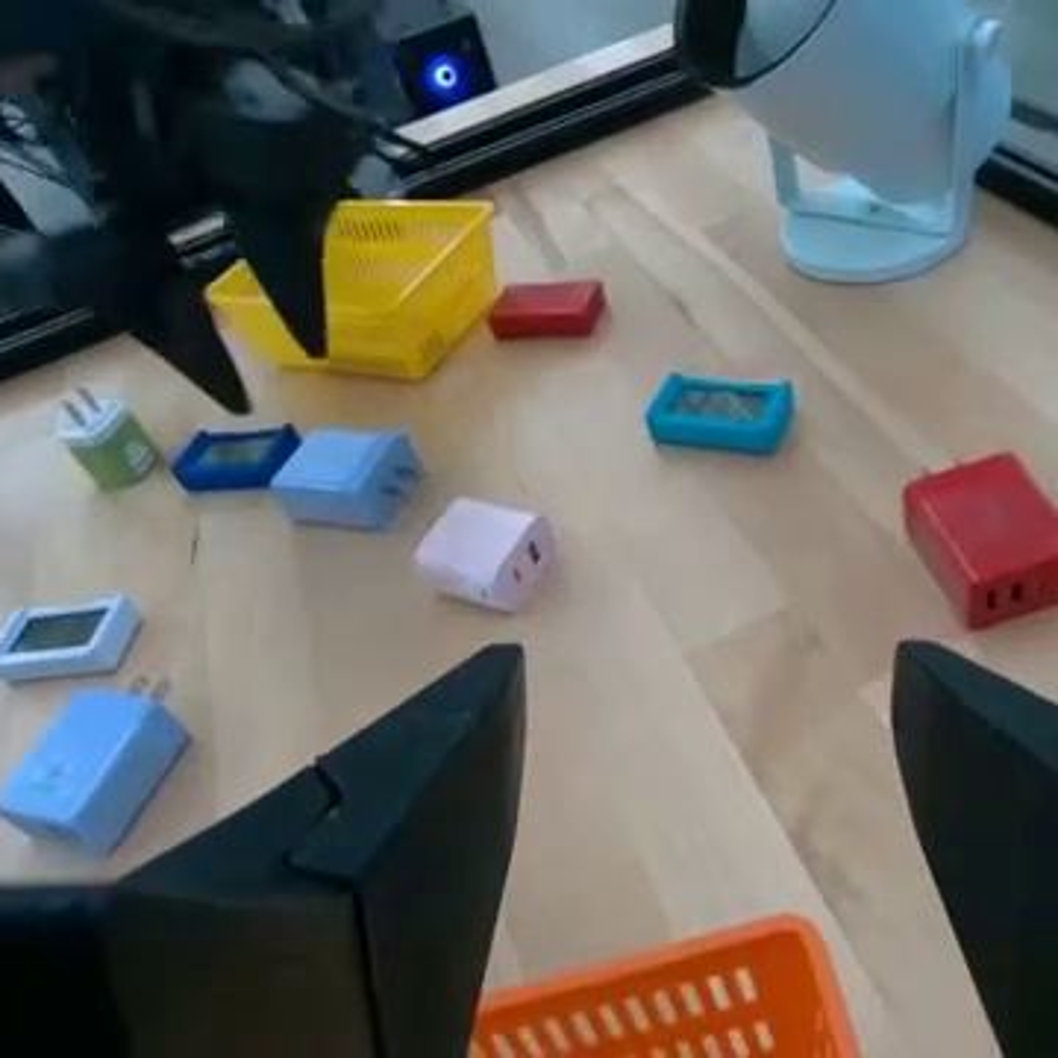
In image pixels, stepping by dx = x of the pale blue block @ (83, 783) minus x of the red block @ (997, 542) moves you which way, right or left?
left
If the photo were cut vertically halfway between the red block @ (997, 542) and the pale blue block @ (83, 783), would the red block @ (997, 542) be on the left or right piece?
right
